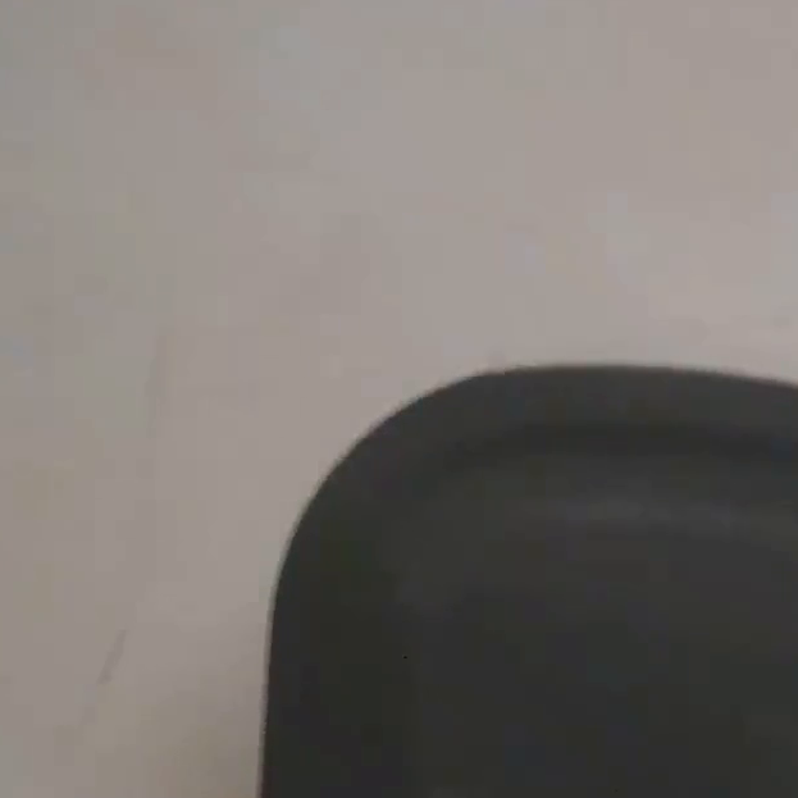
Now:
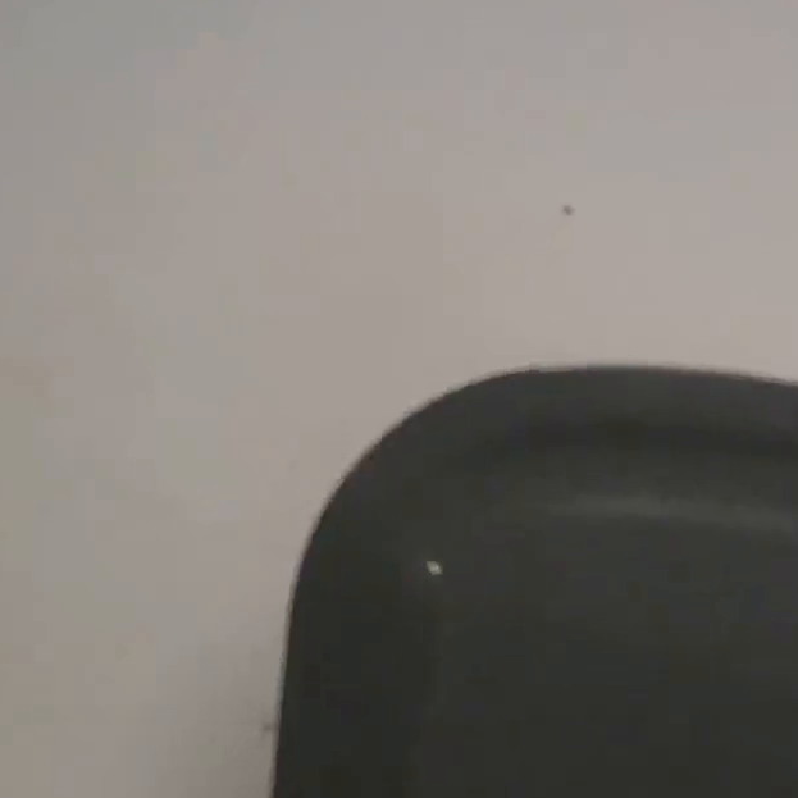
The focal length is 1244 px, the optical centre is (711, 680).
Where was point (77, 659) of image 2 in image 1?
[272, 335]
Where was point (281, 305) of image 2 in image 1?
out of view
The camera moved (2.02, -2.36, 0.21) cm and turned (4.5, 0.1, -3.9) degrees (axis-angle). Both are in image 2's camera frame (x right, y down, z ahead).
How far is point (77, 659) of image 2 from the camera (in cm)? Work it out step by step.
Same point in image 1: (272, 335)
Lens distortion: too large to triangulate
Depth ≈ 11.3 cm
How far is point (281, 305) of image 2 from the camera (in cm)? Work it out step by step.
Same point in image 1: out of view, so can't triangulate
Depth ≈ 11.4 cm
